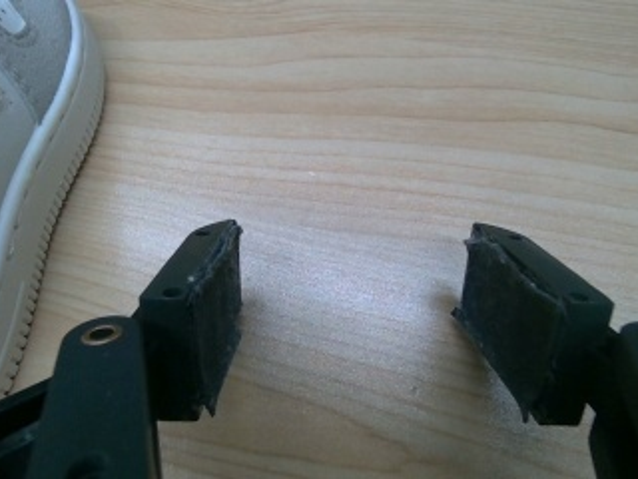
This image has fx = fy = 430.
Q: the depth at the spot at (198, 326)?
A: Approx. 6.8 centimeters
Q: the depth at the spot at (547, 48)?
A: Approx. 15.7 centimeters
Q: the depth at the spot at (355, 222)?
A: Approx. 12.1 centimeters
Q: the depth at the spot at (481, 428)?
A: Approx. 9.6 centimeters
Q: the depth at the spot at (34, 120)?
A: Approx. 11.0 centimeters
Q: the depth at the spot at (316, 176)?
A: Approx. 12.9 centimeters
